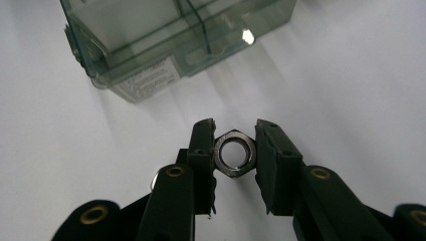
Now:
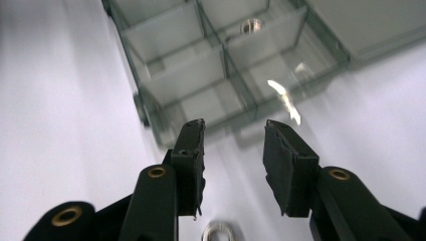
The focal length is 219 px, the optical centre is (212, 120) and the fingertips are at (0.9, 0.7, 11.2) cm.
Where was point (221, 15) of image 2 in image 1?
out of view
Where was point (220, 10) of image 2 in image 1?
out of view
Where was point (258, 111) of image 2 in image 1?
[207, 38]
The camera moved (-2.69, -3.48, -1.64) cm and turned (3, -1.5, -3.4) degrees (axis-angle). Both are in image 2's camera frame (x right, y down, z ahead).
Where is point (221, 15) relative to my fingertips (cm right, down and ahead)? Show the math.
In image 1: out of view, so can't triangulate
Depth ≈ 18.9 cm
Right of the camera = (x - centre x) · depth / focal length = (221 - 212) · 18.9 / 219 = 0.8 cm
Down from the camera = (y - centre y) · depth / focal length = (15 - 120) · 18.9 / 219 = -9.1 cm
Offset = (right, down, depth) - fingertips = (0.8, -9.1, 18.9) - (0.9, 0.7, 11.2) = (-0.1, -9.8, 7.7) cm
Between the fingers? no
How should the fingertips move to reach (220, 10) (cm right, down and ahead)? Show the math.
In image 1: out of view, so can't triangulate
Depth ≈ 18.3 cm
Right of the camera = (x - centre x) · depth / focal length = (220 - 212) · 18.3 / 219 = 0.7 cm
Down from the camera = (y - centre y) · depth / focal length = (10 - 120) · 18.3 / 219 = -9.2 cm
Offset = (right, down, depth) - fingertips = (0.7, -9.2, 18.3) - (0.9, 0.7, 11.2) = (-0.2, -9.9, 7.1) cm
Between the fingers? no
